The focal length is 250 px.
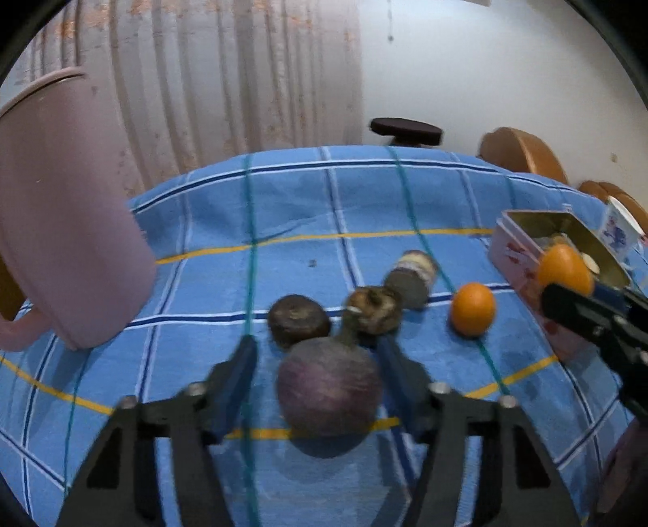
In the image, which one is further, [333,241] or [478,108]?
[478,108]

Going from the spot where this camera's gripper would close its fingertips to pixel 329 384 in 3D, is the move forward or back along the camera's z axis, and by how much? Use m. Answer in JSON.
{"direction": "back", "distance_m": 0.042}

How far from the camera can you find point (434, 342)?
0.15 m

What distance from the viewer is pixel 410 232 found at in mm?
224

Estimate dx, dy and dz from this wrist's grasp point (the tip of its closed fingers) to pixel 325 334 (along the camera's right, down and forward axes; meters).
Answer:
(0.005, -0.002, 0.009)

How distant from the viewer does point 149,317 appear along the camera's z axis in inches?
6.53

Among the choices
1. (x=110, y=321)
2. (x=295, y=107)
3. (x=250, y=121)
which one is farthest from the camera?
(x=295, y=107)

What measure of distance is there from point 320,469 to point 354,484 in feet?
0.06

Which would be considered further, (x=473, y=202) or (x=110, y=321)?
(x=473, y=202)

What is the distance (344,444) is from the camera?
0.344 feet

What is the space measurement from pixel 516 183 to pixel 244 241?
33.8cm

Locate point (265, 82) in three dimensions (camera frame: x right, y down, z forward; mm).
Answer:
(-239, -913, 880)

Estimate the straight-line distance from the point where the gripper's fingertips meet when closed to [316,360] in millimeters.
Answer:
35

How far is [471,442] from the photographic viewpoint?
0.311 ft

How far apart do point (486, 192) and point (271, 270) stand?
0.25 meters

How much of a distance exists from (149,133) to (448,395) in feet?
3.07

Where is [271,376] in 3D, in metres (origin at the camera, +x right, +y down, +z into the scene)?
(-0.026, 0.057, 0.134)

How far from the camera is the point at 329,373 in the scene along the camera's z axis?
0.09m

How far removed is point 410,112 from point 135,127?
2243 millimetres

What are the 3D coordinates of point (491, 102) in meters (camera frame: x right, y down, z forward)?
(1.586, -1.585, 1.388)

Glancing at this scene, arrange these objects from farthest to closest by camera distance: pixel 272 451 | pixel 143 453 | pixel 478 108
pixel 478 108 → pixel 272 451 → pixel 143 453

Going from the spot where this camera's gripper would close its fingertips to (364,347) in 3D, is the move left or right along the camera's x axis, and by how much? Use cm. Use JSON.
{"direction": "right", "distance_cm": 2.9}

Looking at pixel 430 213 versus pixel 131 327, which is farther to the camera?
pixel 430 213

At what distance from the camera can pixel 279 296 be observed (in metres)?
0.18

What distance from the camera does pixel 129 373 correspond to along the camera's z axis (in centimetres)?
12.8

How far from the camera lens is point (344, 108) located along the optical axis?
1683 mm

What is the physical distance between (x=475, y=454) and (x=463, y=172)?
271 mm
